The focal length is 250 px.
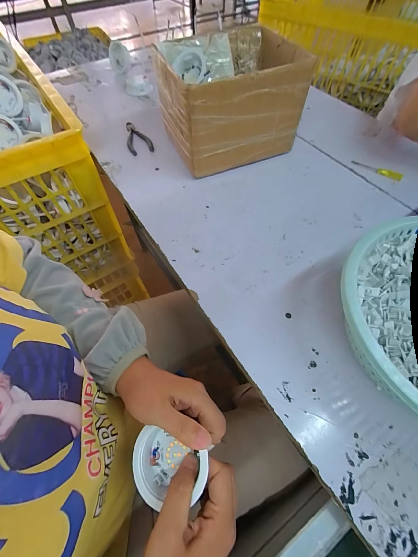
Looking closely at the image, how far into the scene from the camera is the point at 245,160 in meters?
0.49

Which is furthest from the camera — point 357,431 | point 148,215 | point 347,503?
point 148,215

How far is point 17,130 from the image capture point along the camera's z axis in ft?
1.68

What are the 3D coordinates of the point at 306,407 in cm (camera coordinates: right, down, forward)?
(10.9, 14.5, 27.8)

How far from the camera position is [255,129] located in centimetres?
44.0

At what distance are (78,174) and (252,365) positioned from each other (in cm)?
51.8

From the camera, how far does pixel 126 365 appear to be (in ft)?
0.84

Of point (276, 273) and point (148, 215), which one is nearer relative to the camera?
point (276, 273)

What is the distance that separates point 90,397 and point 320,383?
250mm

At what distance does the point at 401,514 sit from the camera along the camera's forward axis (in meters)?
0.23

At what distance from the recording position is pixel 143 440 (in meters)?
0.23

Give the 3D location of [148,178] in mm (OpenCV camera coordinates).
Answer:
(-122, -201, 498)

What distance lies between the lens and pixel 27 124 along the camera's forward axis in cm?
54.7

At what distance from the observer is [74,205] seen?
58.8 cm

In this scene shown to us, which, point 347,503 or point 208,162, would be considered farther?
point 208,162

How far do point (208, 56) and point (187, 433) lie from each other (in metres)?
0.62

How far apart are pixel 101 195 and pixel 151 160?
156mm

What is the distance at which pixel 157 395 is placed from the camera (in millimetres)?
228

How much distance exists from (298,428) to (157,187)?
450mm

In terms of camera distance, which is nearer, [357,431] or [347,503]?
[347,503]

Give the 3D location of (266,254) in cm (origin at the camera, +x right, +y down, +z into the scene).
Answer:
(9.1, -3.8, 39.0)

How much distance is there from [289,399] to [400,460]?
11.7 cm

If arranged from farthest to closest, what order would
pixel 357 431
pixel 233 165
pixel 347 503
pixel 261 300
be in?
pixel 233 165 → pixel 261 300 → pixel 357 431 → pixel 347 503
